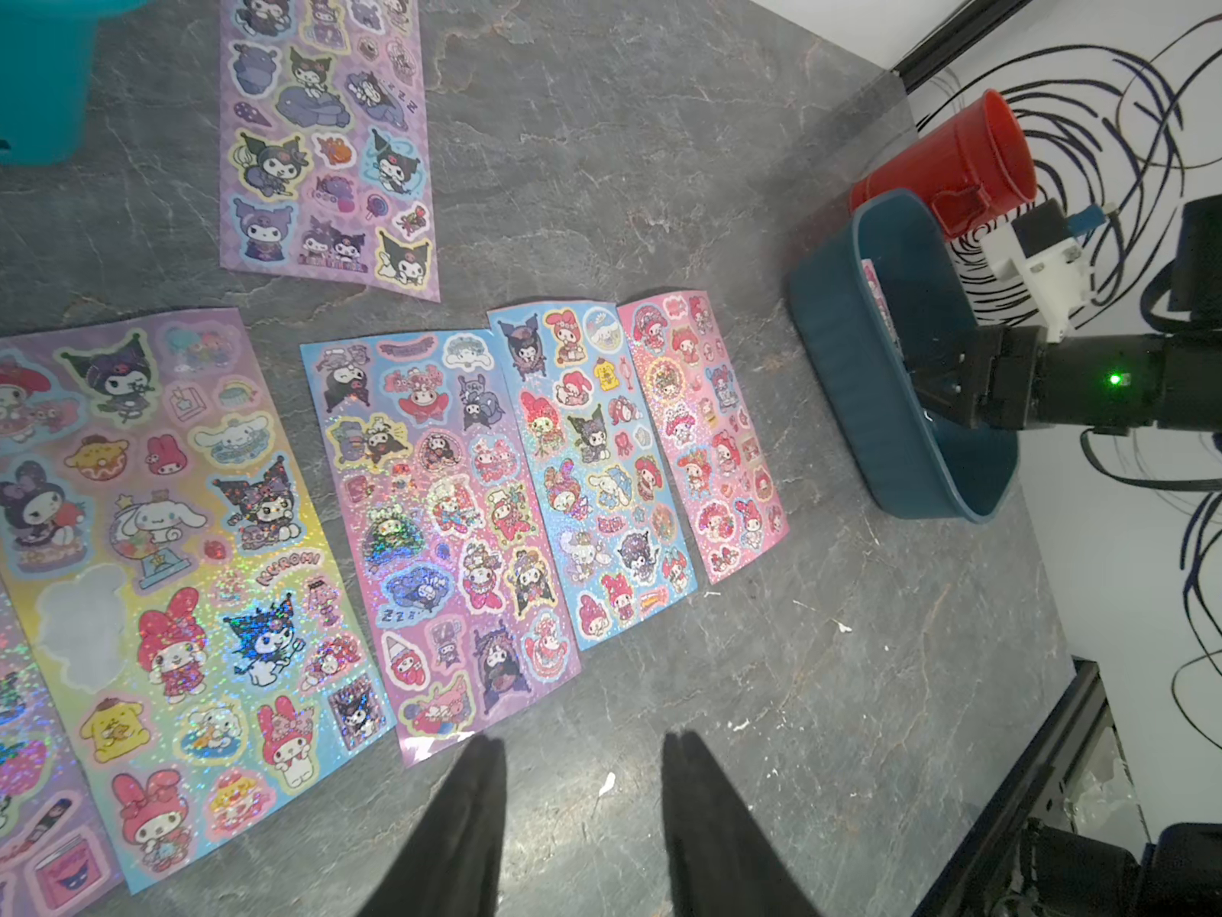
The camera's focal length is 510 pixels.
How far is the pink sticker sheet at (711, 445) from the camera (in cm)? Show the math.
True size: about 17.0 cm
Edges: (659, 295), (752, 560)
Apparent size = sqrt((752 - 659)^2 + (560 - 295)^2) = 281 px
Distance from the camera = focal length * true size / apparent size = 510 * 17.0 / 281 = 30.9 cm
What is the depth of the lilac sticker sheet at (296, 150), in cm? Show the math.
True size: about 9.1 cm
Edges: (219, 150), (427, 150)
Apparent size = 427 - 219 = 208 px
Distance from the camera = focal length * true size / apparent size = 510 * 9.1 / 208 = 22.3 cm
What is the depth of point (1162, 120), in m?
0.518
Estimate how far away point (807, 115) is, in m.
0.494
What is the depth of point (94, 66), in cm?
19.3
